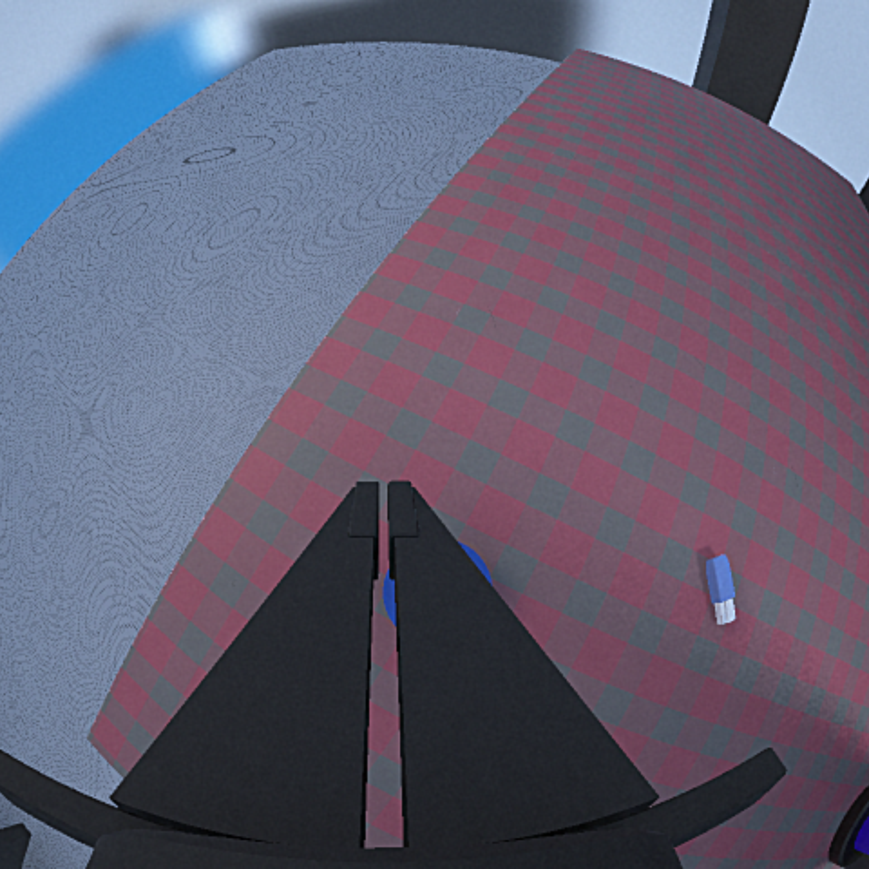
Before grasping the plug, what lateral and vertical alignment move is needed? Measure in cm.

right: 21.0 and down: 8.6

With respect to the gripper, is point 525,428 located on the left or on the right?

right

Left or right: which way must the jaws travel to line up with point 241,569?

left

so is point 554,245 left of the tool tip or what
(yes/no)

No

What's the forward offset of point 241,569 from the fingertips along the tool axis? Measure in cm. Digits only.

9.2

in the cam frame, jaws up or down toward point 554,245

up

